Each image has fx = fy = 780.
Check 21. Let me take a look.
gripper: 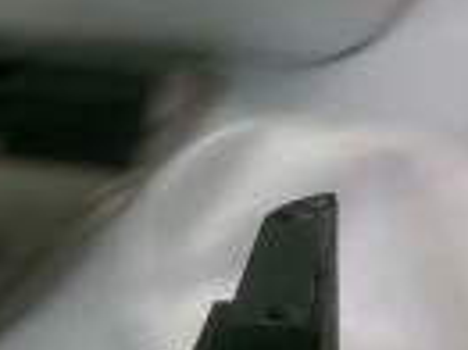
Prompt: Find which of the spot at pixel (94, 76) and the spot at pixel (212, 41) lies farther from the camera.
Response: spot at pixel (212, 41)

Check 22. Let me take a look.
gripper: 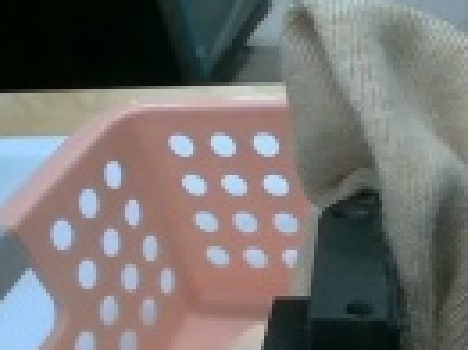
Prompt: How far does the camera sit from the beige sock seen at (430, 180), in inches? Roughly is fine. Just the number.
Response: 4

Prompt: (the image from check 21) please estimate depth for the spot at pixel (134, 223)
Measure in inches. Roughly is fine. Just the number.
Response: 12

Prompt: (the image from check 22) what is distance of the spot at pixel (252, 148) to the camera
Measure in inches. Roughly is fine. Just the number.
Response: 10

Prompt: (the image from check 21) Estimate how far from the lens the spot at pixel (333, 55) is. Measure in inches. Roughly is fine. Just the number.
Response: 13

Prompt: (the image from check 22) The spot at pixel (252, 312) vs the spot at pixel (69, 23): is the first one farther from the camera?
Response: Nope

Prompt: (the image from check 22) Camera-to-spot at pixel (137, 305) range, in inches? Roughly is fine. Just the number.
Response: 11

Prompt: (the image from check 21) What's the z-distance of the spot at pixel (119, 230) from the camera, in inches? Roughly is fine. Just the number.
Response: 12

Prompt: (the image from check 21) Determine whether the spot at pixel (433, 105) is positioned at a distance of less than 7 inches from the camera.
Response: Nope

